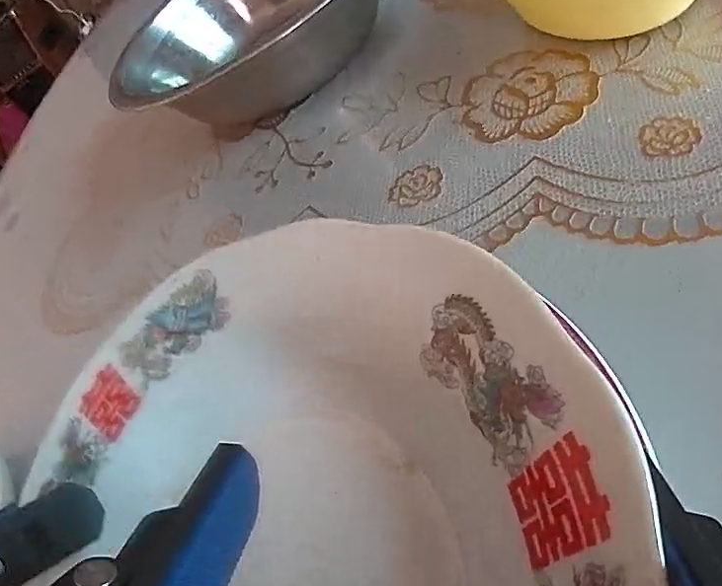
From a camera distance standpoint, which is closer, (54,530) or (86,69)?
(54,530)

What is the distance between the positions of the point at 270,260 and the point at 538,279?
0.262ft

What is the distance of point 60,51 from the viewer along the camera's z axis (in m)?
2.19

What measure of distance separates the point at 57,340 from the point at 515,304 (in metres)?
0.26

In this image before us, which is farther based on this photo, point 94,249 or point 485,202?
point 94,249

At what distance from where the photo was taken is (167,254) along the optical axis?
280 millimetres

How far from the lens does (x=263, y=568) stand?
16.5 centimetres

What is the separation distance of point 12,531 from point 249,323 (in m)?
0.09

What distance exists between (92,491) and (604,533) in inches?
5.55

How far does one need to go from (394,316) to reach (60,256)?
0.909 feet

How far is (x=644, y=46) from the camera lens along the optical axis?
20.6 centimetres

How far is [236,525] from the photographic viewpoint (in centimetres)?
10.8

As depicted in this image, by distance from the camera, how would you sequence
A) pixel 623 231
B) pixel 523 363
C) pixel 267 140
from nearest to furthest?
pixel 523 363 → pixel 623 231 → pixel 267 140

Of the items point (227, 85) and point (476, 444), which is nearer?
point (476, 444)

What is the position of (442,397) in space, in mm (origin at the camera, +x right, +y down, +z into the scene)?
(19, 24, 140)

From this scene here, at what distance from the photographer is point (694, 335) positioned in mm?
145

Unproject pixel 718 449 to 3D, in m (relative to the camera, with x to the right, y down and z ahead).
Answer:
(0.087, 0.039, 0.128)

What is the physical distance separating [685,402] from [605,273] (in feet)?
0.15

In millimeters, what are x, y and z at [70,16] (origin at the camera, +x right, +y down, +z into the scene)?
(-1216, -1115, 2100)

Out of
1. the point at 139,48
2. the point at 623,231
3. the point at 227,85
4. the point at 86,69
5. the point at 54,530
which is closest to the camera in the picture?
the point at 54,530

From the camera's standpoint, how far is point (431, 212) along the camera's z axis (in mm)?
213

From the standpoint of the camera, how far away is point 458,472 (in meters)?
0.14

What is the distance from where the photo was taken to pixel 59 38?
2183mm
